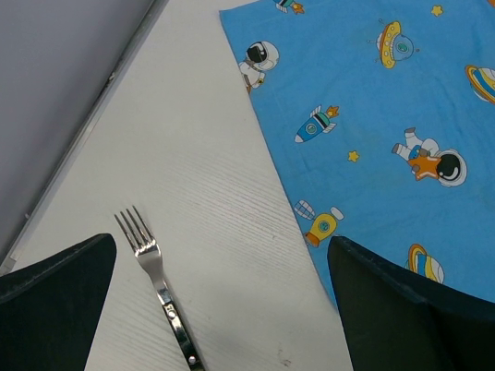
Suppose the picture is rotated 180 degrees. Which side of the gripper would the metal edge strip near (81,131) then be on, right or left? right
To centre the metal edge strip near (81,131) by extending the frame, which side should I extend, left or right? left
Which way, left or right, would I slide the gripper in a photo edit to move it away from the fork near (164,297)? right
